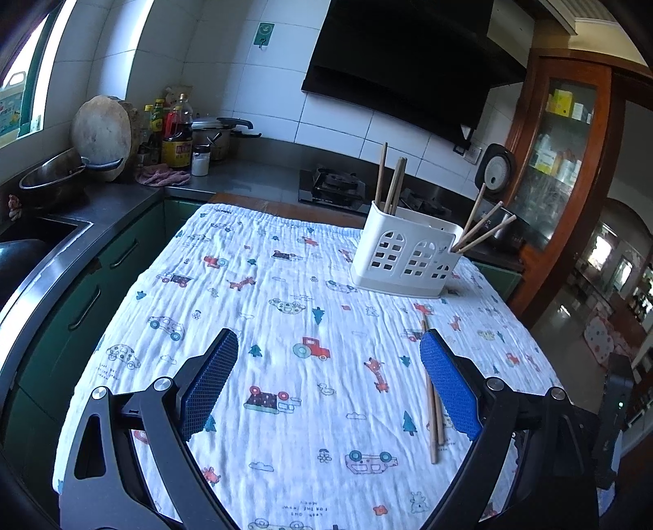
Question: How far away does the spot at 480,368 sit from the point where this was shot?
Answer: 333 mm

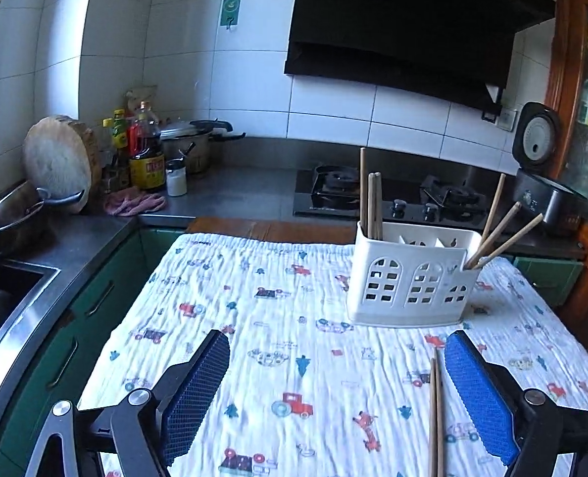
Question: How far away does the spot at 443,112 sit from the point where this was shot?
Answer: 1102 mm

